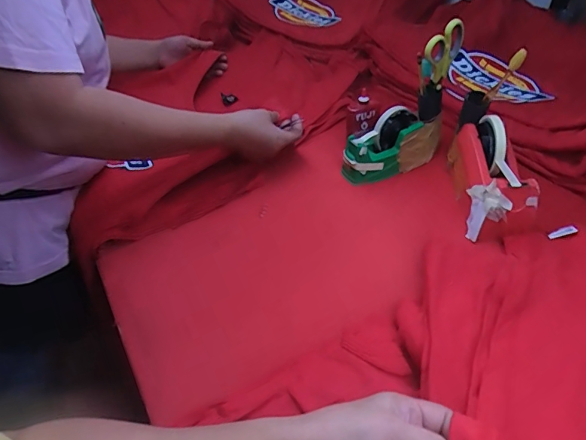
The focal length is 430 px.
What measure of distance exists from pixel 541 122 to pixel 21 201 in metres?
0.839

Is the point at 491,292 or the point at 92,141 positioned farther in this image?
the point at 92,141

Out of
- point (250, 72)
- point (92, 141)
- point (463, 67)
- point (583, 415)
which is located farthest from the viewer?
point (250, 72)

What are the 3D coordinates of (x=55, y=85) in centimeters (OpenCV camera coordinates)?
(-27.6, -15.6, 49.5)

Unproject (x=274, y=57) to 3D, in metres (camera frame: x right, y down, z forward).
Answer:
(-0.049, -0.420, 1.104)

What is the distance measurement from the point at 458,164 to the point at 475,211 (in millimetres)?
102

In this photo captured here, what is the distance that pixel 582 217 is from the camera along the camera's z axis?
2.043 ft

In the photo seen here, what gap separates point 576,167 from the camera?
2.152 ft

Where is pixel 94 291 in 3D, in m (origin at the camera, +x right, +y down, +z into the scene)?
(-0.507, 0.183, 1.091)

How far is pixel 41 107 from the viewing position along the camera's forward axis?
51.4 centimetres

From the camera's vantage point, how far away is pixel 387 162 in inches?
28.56

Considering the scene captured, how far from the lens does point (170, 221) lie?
68.3cm

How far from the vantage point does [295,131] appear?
0.737 metres

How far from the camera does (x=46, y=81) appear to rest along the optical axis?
486 mm

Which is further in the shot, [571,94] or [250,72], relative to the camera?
[250,72]

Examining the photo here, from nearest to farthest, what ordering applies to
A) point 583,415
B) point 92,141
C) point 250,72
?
point 583,415, point 92,141, point 250,72

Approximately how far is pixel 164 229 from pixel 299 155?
267 mm

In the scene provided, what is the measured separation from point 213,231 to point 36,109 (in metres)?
0.287

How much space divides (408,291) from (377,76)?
0.578m

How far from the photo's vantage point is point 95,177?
2.429 ft

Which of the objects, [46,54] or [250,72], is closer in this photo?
[46,54]

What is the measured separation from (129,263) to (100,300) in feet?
1.909

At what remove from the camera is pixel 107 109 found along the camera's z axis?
0.542 m
